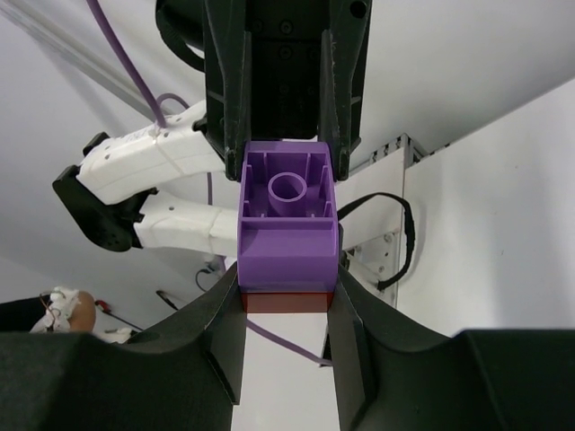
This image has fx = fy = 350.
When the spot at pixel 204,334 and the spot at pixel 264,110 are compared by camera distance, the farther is the spot at pixel 264,110.
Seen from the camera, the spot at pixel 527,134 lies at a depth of 46.2 cm.
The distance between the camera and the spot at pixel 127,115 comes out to 86.2 cm.
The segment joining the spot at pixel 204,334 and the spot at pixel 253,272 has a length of 3.7 cm.
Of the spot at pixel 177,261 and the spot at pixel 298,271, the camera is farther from the spot at pixel 177,261.
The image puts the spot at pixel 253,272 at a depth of 11.2 cm.
